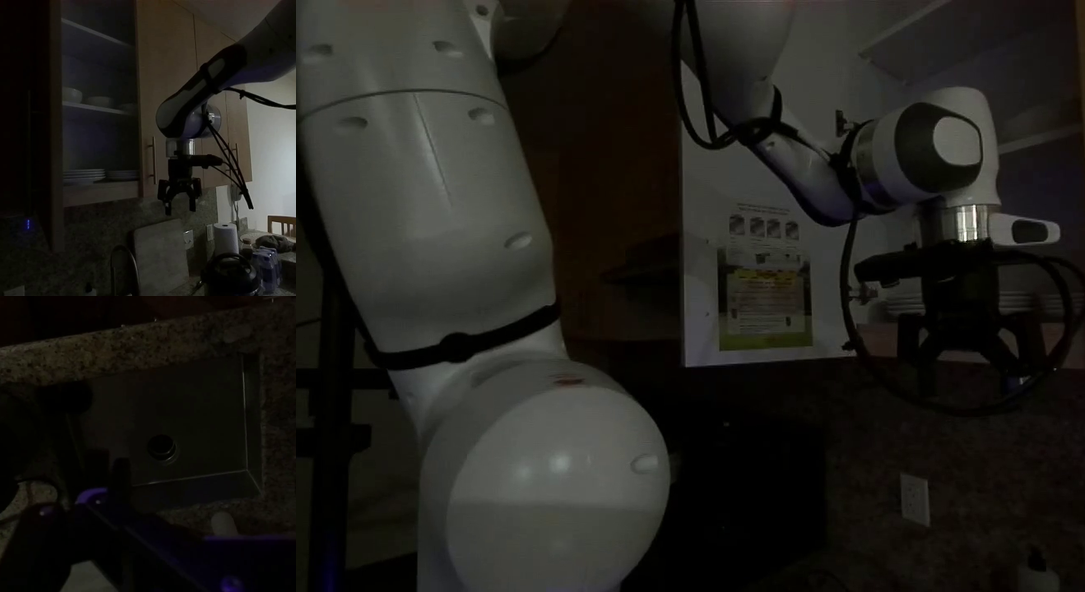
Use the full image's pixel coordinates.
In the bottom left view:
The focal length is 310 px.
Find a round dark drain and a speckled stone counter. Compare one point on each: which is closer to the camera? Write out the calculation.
Round dark drain: at (162, 447), depth: about 95.4 cm
Speckled stone counter: at (88, 355), depth: about 67.9 cm
Depths: 67.9 < 95.4
Closer to the camera: speckled stone counter
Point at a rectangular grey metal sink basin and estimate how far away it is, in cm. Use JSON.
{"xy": [207, 401], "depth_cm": 87.3}
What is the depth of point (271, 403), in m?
0.730
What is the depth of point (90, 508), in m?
0.110
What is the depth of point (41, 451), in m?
0.780
